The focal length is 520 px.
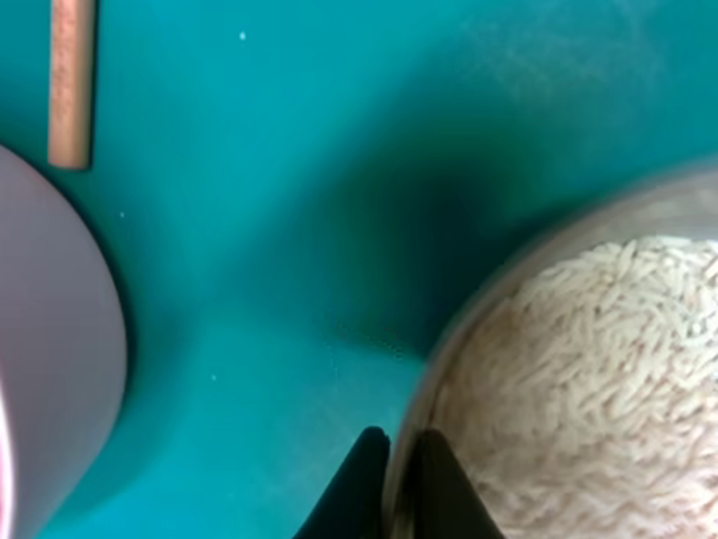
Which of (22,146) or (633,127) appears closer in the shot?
(633,127)

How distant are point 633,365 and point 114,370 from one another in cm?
11.2

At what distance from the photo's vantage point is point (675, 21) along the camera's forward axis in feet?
0.303

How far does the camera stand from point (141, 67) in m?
0.116

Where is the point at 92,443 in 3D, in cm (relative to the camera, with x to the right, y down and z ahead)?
(-5.5, 3.6, 11.1)

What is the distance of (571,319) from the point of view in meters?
0.102

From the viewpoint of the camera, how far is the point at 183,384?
0.130 meters

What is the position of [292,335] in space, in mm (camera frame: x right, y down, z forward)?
(-15, 15, 122)

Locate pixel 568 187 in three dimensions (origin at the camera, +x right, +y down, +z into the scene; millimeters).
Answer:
(42, -16, 101)

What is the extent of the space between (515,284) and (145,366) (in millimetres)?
92

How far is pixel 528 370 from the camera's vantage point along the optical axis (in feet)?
0.345

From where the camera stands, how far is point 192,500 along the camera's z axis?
0.137 m

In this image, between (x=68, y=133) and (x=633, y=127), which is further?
(x=68, y=133)

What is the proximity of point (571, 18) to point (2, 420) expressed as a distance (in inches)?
4.74

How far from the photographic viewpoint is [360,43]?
106 millimetres

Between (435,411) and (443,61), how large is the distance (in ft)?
0.239

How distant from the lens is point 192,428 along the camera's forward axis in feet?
0.434

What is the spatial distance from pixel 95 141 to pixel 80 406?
5.9cm

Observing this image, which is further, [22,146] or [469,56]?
[22,146]

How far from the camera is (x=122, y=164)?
0.121 m
